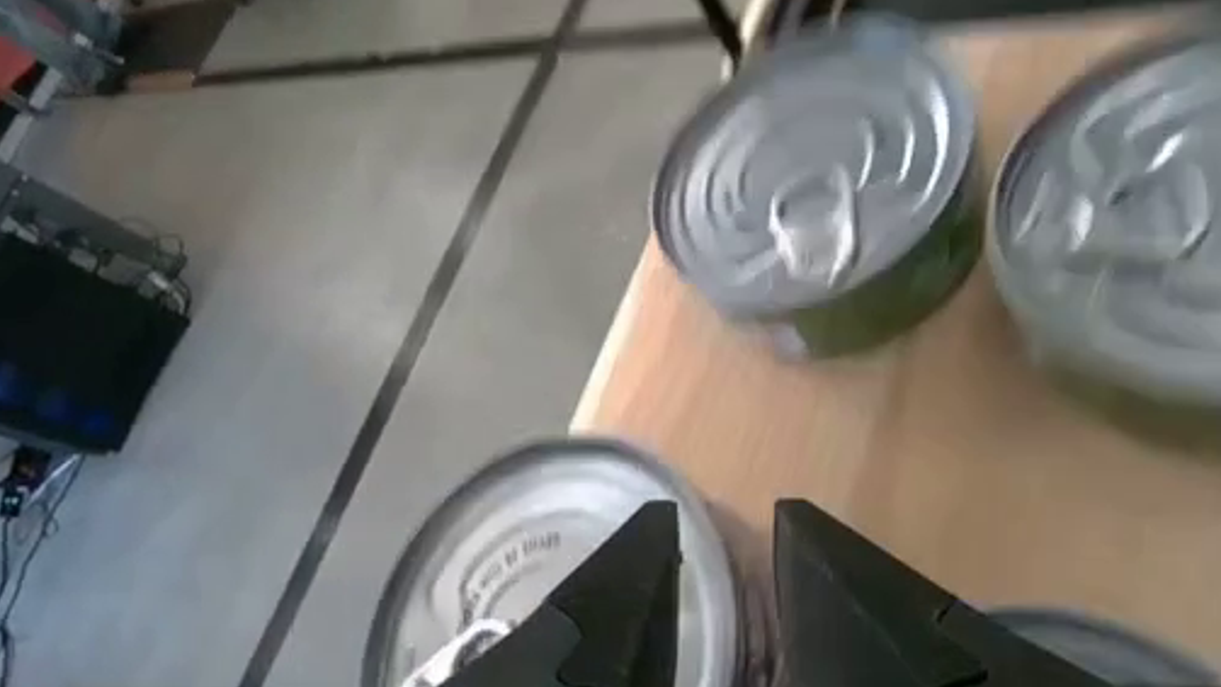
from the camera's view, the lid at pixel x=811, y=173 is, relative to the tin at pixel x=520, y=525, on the right.
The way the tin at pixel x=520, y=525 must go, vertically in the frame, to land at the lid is up.
